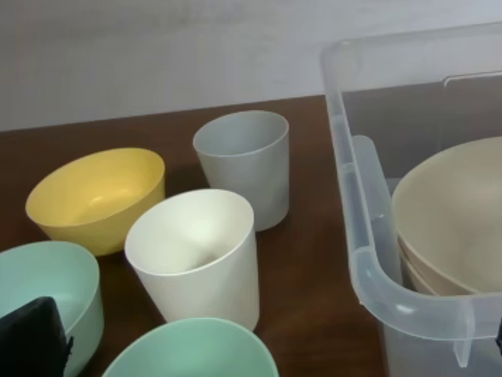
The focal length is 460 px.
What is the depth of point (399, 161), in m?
0.395
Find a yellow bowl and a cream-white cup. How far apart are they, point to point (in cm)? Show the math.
Yellow bowl: pixel (86, 204), depth ≈ 44.4 cm
Cream-white cup: pixel (191, 239), depth ≈ 30.9 cm
Gap in the image plane ≈ 13.1 cm
Depth gap = 44.4 - 30.9 = 13.5 cm
Distance = √(gap in the image plane² + depth gap²) = √(13.1² + 13.5²) = 18.8 cm
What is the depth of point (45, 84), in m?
0.621
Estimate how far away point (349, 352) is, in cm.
27.7
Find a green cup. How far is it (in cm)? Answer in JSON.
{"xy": [196, 367], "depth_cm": 21.5}
